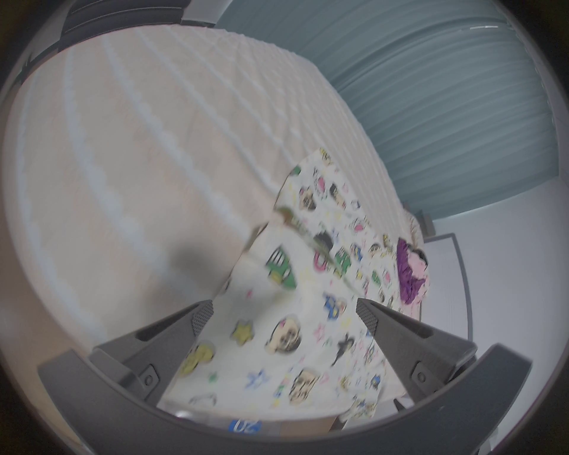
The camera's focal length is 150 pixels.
[INFO] the surface at (309, 144) depth estimate (inches): 12.0
[INFO] line length the surface at (309, 144) to the surface at (231, 246) (inches): 10.9
[INFO] est. distance the surface at (423, 244) to the surface at (185, 219) (inches): 72.7
[INFO] the surface at (423, 244) camera depth (inches): 47.4
[INFO] estimated depth of the surface at (231, 246) (inches): 5.7
[INFO] depth to the surface at (185, 219) (inches): 4.7
[INFO] point-to-point distance the surface at (222, 119)–the surface at (402, 151) (inches): 64.0
